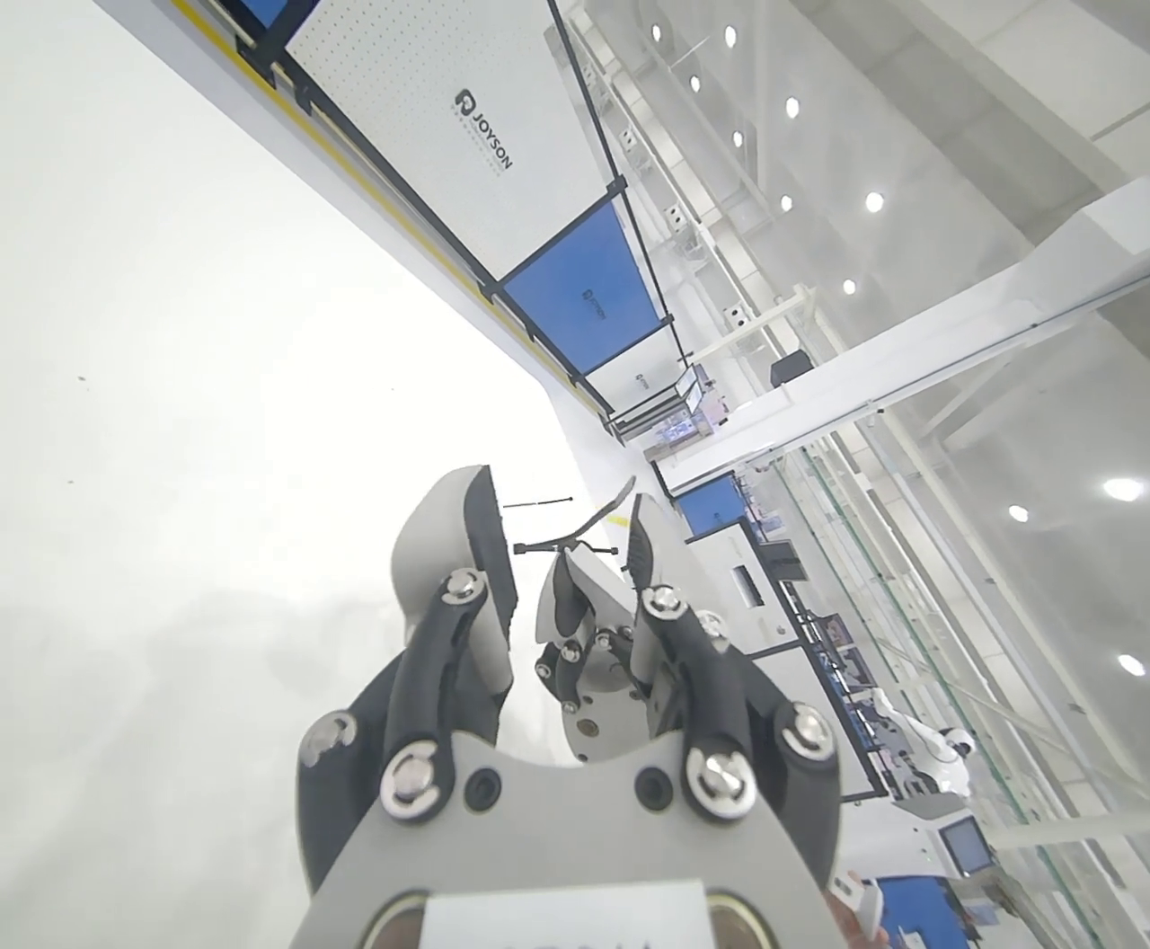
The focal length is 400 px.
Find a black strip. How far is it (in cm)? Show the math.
Position in the image: (616, 186)
Edges: (484, 295), (625, 180)
Span in pixels = √((625 - 484)² + (295 - 180)²) = 182 px
Physical span ≈ 88.8 cm
Distance = focal length · physical span / span in pixels = 400 · 88.8 / 182 = 195.2 cm
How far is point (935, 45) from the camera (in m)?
2.226
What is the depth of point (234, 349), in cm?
23.2
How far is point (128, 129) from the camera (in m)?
0.229
